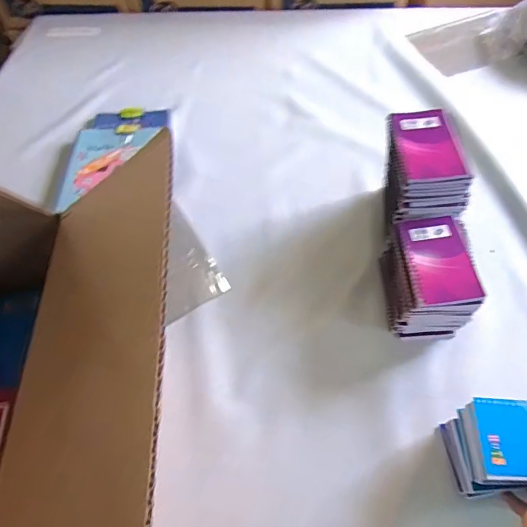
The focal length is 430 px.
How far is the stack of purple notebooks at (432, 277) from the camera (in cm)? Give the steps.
Edges: (432, 218), (432, 336)
Physical size: about 16.6 cm
Apparent size = 336 - 218 = 118 px
Depth = focal length * physical size / apparent size = 430 * 16.6 / 118 = 60.5 cm
